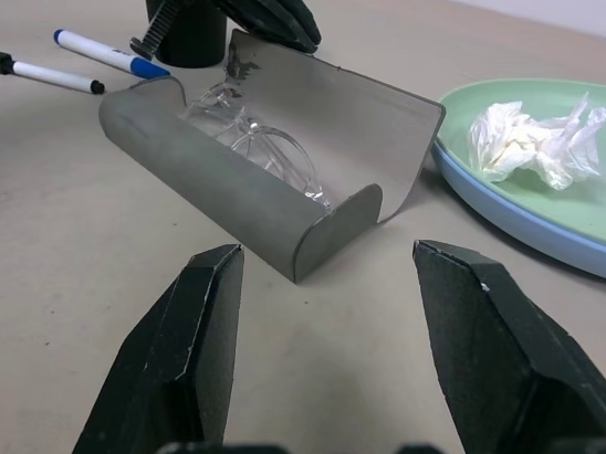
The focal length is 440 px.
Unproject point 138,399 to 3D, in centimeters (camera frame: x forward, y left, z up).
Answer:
(5.6, 2.1, -2.2)

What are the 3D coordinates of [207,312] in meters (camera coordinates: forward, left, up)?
(0.068, 0.015, -0.013)

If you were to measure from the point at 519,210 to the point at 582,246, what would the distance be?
0.022 metres

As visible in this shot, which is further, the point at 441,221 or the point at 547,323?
the point at 441,221

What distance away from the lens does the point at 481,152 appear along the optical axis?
18.9 cm

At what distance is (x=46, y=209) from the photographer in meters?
0.169

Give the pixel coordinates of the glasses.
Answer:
(262,146)

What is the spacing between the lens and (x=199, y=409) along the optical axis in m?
0.063

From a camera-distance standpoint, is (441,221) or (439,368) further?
(441,221)

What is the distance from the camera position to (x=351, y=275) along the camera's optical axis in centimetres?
15.7

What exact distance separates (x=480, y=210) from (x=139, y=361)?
0.150 m

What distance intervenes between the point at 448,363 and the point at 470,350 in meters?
0.011

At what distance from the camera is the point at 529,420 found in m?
0.063

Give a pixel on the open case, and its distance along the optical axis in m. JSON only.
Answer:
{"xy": [262, 197], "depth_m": 0.149}

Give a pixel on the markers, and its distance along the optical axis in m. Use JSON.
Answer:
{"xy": [60, 78], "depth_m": 0.247}

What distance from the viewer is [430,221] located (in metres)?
0.181

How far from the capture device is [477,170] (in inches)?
7.52

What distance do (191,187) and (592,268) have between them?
0.145m

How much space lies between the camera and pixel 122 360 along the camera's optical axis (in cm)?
6.2

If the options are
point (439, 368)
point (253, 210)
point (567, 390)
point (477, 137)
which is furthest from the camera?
point (477, 137)
